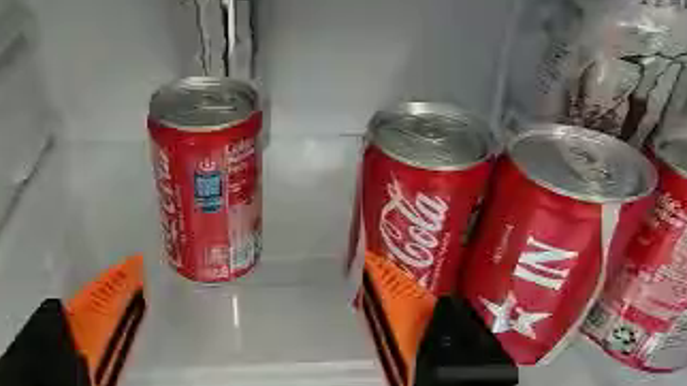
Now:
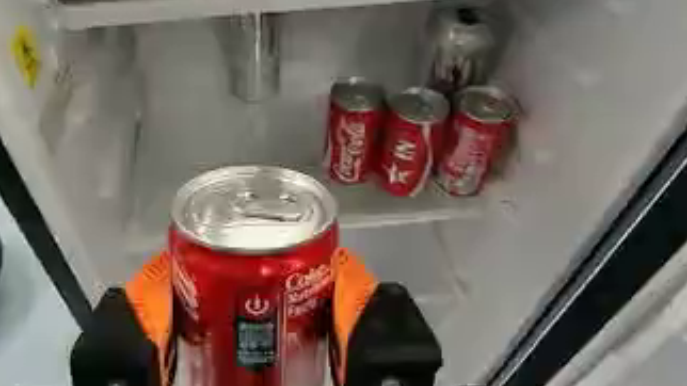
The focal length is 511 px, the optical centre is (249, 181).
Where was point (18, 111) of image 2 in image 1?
out of view
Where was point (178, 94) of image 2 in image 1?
[105, 153]
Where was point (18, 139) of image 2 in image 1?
out of view
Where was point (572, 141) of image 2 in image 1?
out of view
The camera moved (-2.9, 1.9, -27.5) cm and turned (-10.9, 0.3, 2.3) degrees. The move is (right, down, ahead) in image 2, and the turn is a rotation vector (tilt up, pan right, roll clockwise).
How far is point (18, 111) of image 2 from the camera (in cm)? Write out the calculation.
Same point in image 1: out of view, so can't triangulate
Depth by eye: about 28.8 cm
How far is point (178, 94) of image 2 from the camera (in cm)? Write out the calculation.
Same point in image 1: (105, 153)
Lens distortion: small
Corrected for the turn = (105, 153) rotated by (10.9, -0.3, -2.3) degrees = (95, 59)
Shift in x = 95 - 178 = -83 px
Pixels from centre = 95 - 249 = -154 px
Depth = (focal length * move right - pixels from centre * move ahead) / shift = (511 * (-2.9) - (-154) * (-27.5)) / (-83) = (-1481.9 - 4235) / (-83) = -5716.9 / (-83) = 68.9 cm
